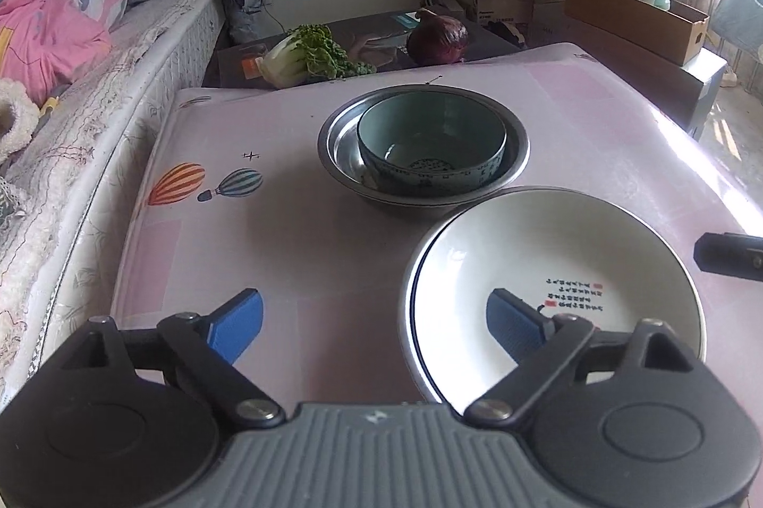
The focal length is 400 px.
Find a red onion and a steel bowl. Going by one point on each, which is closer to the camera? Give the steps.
Red onion: at (440, 39), depth ≈ 56.4 cm
Steel bowl: at (339, 154), depth ≈ 30.9 cm
Compare the depths: 30.9 < 56.4
Answer: steel bowl
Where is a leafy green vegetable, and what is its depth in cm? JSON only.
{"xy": [307, 51], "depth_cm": 53.0}
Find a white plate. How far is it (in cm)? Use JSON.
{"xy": [564, 250], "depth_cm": 25.3}
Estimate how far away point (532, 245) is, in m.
0.258
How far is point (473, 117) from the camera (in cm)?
32.3
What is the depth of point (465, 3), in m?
1.560
